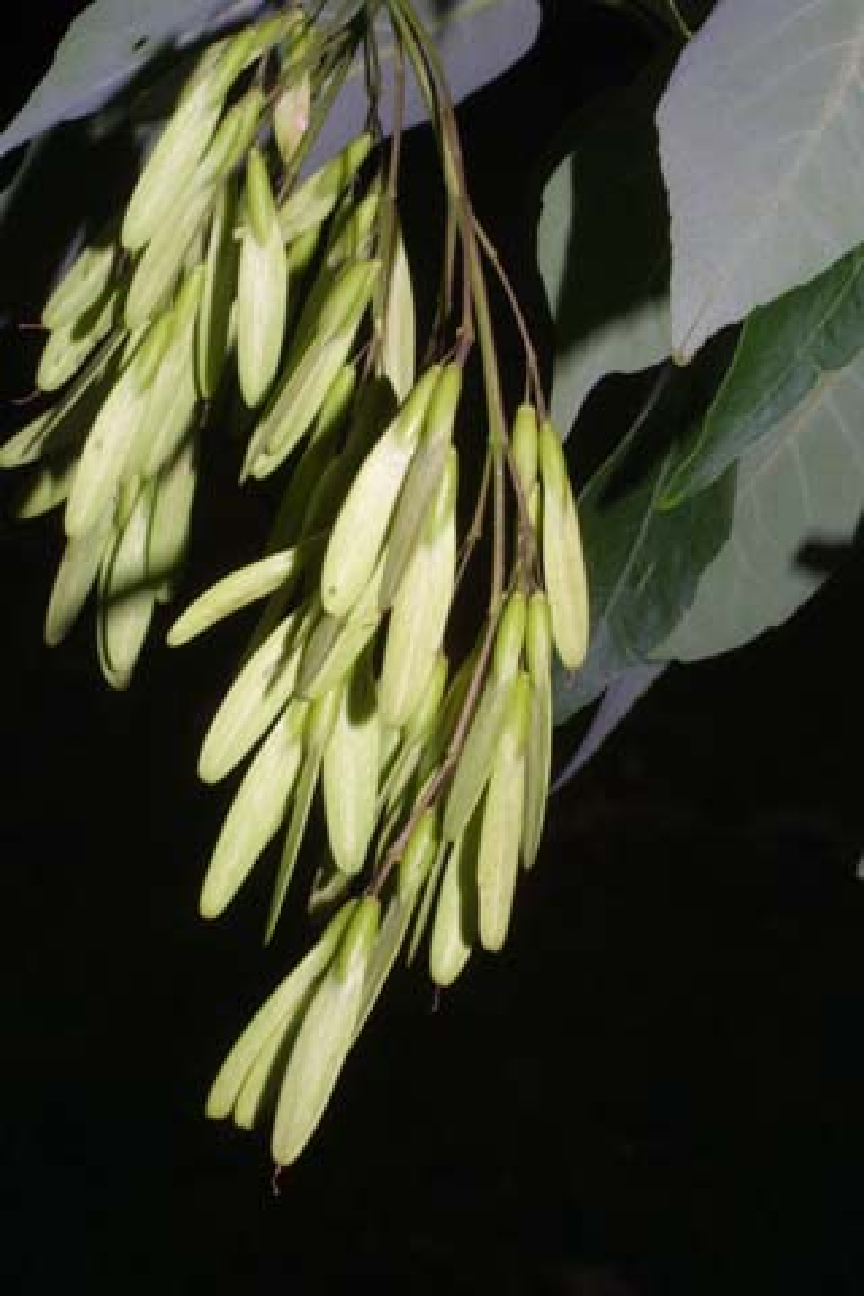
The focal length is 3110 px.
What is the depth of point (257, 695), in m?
0.41
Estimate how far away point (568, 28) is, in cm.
50.3
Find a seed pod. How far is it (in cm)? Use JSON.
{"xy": [422, 608], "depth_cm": 39.1}
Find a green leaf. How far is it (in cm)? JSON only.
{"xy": [608, 247], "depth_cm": 42.8}
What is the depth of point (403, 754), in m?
0.42
